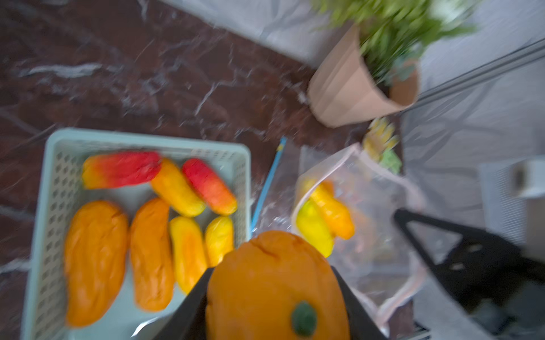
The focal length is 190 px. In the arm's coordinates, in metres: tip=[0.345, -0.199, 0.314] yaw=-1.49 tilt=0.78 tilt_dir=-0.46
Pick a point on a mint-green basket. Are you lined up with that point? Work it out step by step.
Mint-green basket: at (72, 144)
Going straight down, the gripper lands at: (271, 277)
Error right in the image ≈ -0.169 m
Error up in the image ≈ 0.107 m
Image right, in the arm's axes = (cos(yaw), sin(yaw)) = (cos(-1.49), sin(-1.49)) = (0.081, -0.997)
Image up, in the arm's axes = (-sin(yaw), cos(yaw)) = (0.997, 0.081)
Move = error right × image right + error up × image up = -0.169 × (0.081, -0.997) + 0.107 × (0.997, 0.081) = (0.093, 0.177) m
Goal = tip + move = (0.345, -0.199) + (0.093, 0.177) = (0.438, -0.022) m
Length of the move = √(0.093² + 0.177²) = 0.200 m
Lined up (within 0.02 m)? 0.200 ≥ 0.02, so no
